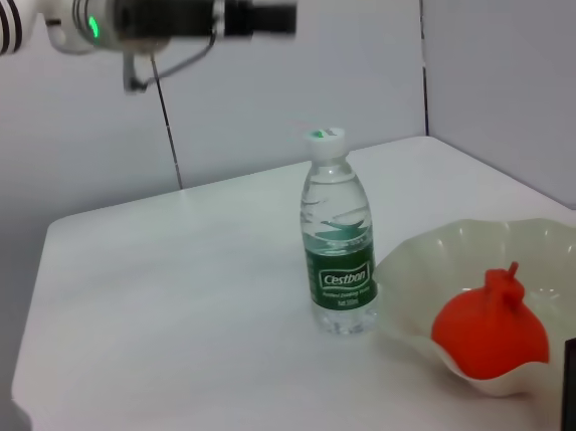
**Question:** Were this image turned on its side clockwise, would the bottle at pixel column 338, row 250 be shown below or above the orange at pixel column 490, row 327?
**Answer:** above

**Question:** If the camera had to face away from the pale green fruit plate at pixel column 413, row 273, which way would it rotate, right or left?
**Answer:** left

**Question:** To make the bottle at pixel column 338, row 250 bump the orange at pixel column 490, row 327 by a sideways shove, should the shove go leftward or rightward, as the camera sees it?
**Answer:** rightward

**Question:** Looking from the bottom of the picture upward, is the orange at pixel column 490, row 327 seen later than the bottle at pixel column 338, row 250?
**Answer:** no

